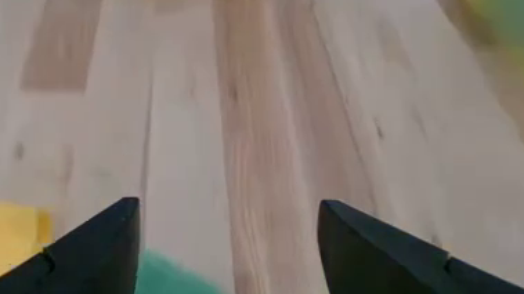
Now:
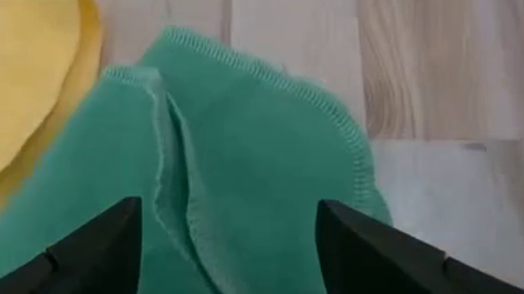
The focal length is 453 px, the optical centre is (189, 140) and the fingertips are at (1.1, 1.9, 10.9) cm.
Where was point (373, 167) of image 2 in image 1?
out of view
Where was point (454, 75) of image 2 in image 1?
[290, 267]
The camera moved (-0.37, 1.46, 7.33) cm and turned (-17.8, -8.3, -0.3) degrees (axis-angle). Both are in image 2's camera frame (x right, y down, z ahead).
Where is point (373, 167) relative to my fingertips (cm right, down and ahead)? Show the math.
In image 1: out of view, so can't triangulate
Depth ≈ 13.6 cm
Right of the camera = (x − centre x) × depth ÷ focal length = (373 − 189) × 13.6 ÷ 453 = 5.5 cm
Down from the camera = (y − centre y) × depth ÷ focal length = (167 − 140) × 13.6 ÷ 453 = 0.8 cm
From the fingertips = (right, down, depth) − fingertips = (5.5, 0.8, 13.6) − (1.1, 1.9, 10.9) = (4.4, -1.1, 2.7) cm
Between the fingers? no
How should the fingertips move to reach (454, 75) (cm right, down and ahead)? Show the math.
In image 1: (290, 267)
Lens distortion: small
Corrected for the turn = (290, 267) rotated by (17.8, 8.3, 0.3) degrees = (357, 126)
Parallax in x = 357 − 454 = -97 px
Pixels from centre = 357 − 189 = 168 px
Depth = (focal length × move right − pixels from centre × move ahead) ÷ parallax = (453 × (-0.37) − 168 × 7.33) ÷ (-97) = (-167.61 − 1231.44) ÷ (-97) = -1399.05 ÷ (-97) = 14.4 cm
Right of the camera = (x − centre x) × depth ÷ focal length = (454 − 189) × 14.4 ÷ 453 = 8.4 cm
Down from the camera = (y − centre y) × depth ÷ focal length = (75 − 140) × 14.4 ÷ 453 = -2.1 cm
From the fingertips = (right, down, depth) − fingertips = (8.4, -2.1, 14.4) − (1.1, 1.9, 10.9) = (7.3, -4.0, 3.5) cm
Between the fingers? no
